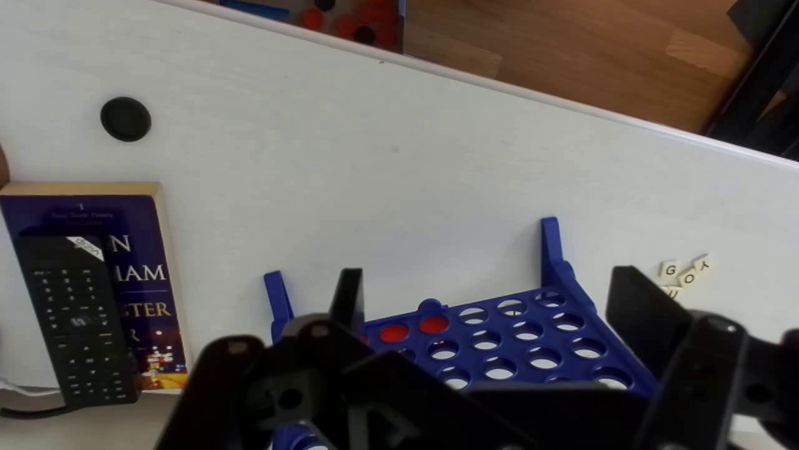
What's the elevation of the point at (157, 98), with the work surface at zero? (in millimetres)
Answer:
About 0 millimetres
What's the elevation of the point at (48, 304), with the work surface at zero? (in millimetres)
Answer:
About 54 millimetres
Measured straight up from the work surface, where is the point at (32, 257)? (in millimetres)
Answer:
About 52 millimetres
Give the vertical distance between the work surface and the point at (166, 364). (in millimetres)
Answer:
About 27 millimetres
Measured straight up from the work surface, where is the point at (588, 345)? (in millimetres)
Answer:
About 117 millimetres
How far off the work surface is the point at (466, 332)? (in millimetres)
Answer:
About 77 millimetres
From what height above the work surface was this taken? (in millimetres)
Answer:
About 371 millimetres
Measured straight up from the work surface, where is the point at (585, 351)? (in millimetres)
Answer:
About 120 millimetres
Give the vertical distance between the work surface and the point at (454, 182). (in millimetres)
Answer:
About 0 millimetres
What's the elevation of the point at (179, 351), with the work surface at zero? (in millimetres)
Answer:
About 26 millimetres
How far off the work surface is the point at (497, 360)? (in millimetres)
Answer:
About 114 millimetres
